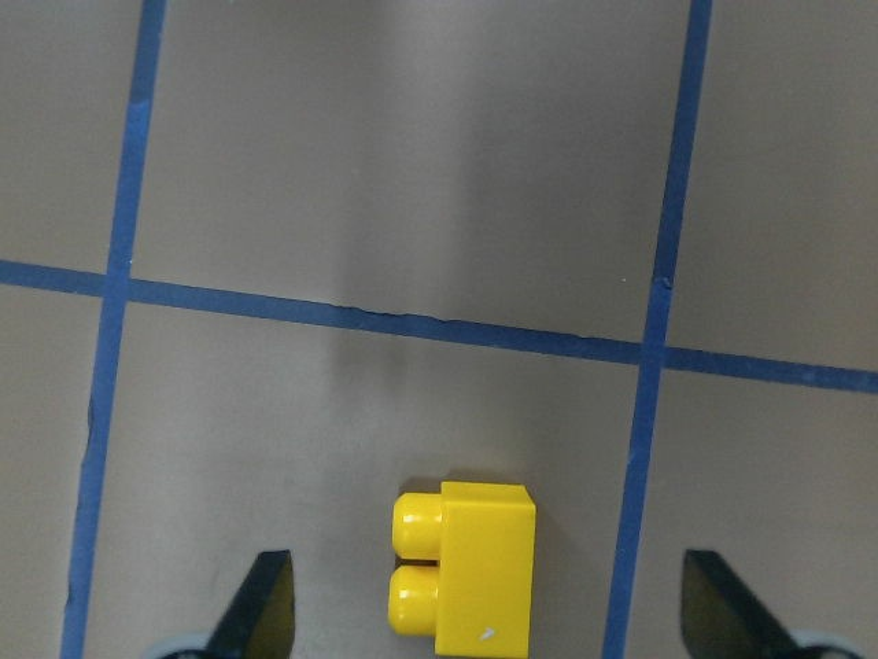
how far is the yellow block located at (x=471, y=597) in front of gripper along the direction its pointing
Looks like 8.8 cm.

